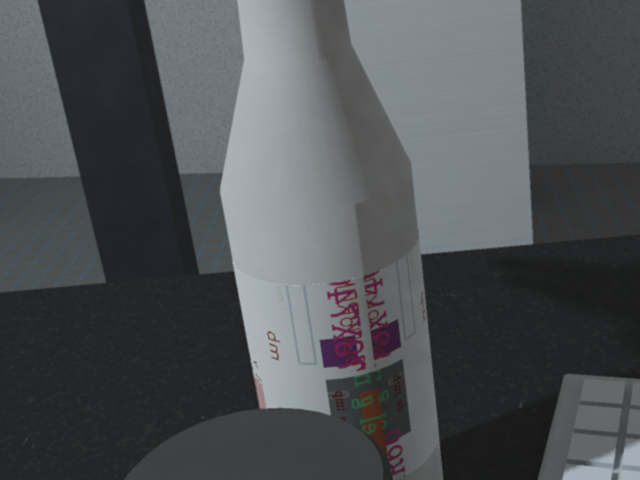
Prompt: is point column 422, row 212 closer than 0.9 metres to the camera
Write 1 for yes and 0 for no.
Response: 0

Prompt: what depth is point column 29, row 228 at
No need to be exact. Answer in a sentence.
Response: Relative to the camera, point column 29, row 228 sits at a depth of 2.7 metres.

Prompt: Find the difference in distance from the camera, point column 506, row 220 versus point column 398, row 307. No need to be exact. Answer in a sentence.
Response: Relative to the camera, point column 506, row 220 is deeper than point column 398, row 307 by 1.3 metres.

Prompt: Depth estimate for point column 339, row 231, please. No need to be exact. Answer in a sentence.
Response: The z-distance from the camera to point column 339, row 231 is 0.3 metres.

